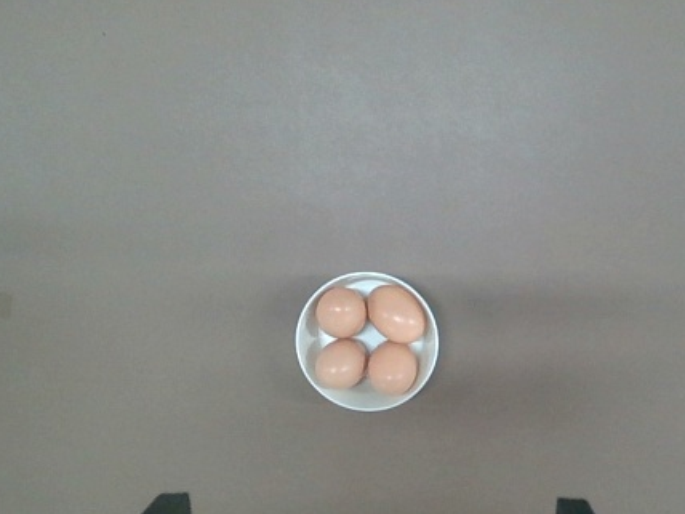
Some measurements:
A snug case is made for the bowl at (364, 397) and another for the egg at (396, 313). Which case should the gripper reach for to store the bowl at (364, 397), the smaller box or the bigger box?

the bigger box

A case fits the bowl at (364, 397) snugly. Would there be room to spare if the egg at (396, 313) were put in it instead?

yes

